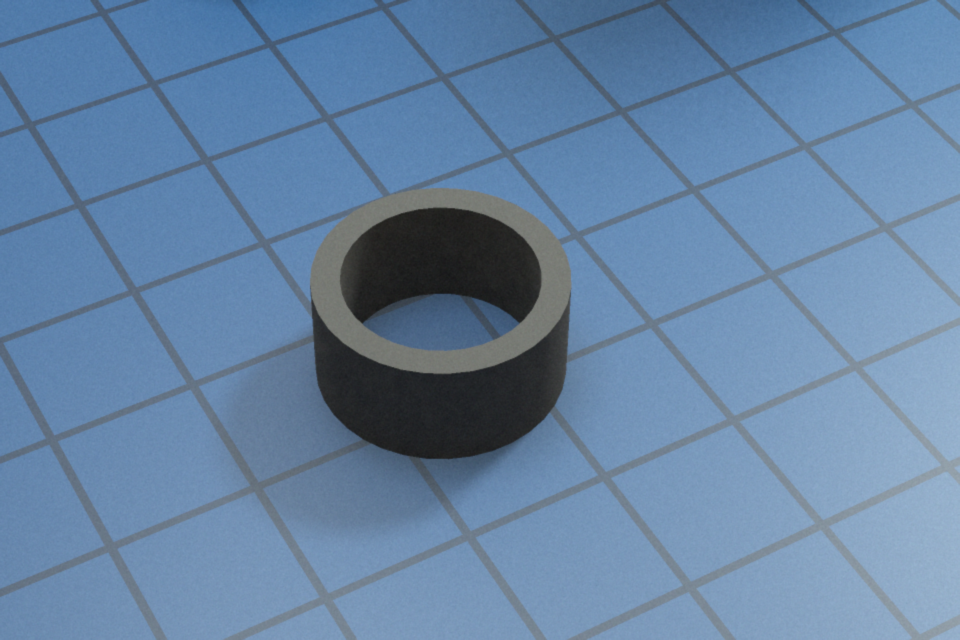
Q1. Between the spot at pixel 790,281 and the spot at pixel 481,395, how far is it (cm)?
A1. approx. 16.1 centimeters

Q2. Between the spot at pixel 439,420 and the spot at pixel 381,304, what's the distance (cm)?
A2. approx. 8.4 centimeters

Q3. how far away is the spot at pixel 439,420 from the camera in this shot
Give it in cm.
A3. approx. 78.1 centimeters

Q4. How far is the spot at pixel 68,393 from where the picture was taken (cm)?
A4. approx. 81.8 centimeters

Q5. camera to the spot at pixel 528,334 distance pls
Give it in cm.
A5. approx. 77.6 centimeters

